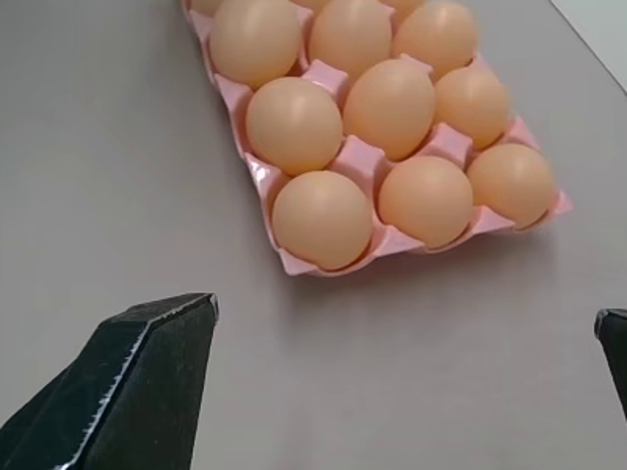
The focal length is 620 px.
Quick one: depth of the carton at (x=278, y=248)?
(1) 23.8 cm
(2) 50.2 cm
(3) 222.9 cm
(4) 105.8 cm
Answer: (1)
Quick one: depth of point (x=210, y=221)?
(1) 10.4 cm
(2) 43.5 cm
(3) 26.9 cm
(4) 16.7 cm
Answer: (3)
Quick one: depth of point (x=477, y=220)?
(1) 25.3 cm
(2) 119.1 cm
(3) 55.0 cm
Answer: (1)
Quick one: depth of point (x=290, y=75)?
(1) 18.1 cm
(2) 29.1 cm
Answer: (2)
Quick one: depth of point (x=430, y=127)?
(1) 16.2 cm
(2) 49.4 cm
(3) 28.3 cm
Answer: (3)
Quick one: depth of point (x=254, y=94)?
(1) 44.7 cm
(2) 26.8 cm
Answer: (2)
how far away is point (x=348, y=155) from the camera in this shot
(1) 5.9 cm
(2) 12.4 cm
(3) 2.8 cm
(4) 26.1 cm
Answer: (4)
Tell me the distance from the viewpoint to point (x=453, y=428).
(1) 21.8 cm
(2) 42.0 cm
(3) 80.9 cm
(4) 155.9 cm
Answer: (1)
